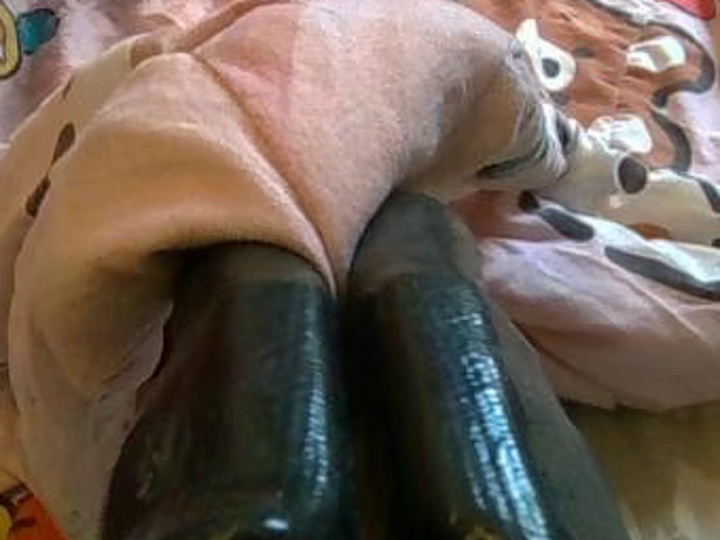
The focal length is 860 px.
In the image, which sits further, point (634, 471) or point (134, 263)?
point (634, 471)

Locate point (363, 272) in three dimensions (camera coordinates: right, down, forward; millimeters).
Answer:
(0, 0, 73)

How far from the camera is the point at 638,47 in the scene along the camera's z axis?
602 millimetres

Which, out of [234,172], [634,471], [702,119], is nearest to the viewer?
[234,172]

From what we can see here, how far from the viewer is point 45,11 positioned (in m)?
0.60

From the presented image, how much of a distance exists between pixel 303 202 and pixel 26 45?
57.7 cm

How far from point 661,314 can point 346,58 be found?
1.106 feet

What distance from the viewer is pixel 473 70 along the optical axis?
0.11m

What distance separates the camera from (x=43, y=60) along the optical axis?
56.9cm

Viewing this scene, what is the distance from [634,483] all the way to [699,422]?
0.05 metres

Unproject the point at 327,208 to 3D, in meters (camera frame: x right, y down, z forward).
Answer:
(-0.003, -0.005, 0.075)

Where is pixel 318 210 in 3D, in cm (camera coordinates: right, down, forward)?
(-0.4, -0.5, 7.4)

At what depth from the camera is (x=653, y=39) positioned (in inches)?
23.96

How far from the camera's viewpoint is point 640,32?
2.016 feet

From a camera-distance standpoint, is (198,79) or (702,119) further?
(702,119)

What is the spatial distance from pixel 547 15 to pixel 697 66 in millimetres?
110

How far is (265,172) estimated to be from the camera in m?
0.07

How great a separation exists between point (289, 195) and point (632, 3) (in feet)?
2.08

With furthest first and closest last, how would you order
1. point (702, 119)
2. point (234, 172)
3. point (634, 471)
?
point (702, 119) > point (634, 471) > point (234, 172)

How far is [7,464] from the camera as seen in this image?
0.36 m

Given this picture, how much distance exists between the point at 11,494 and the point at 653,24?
0.52 metres

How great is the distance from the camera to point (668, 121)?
1.814ft
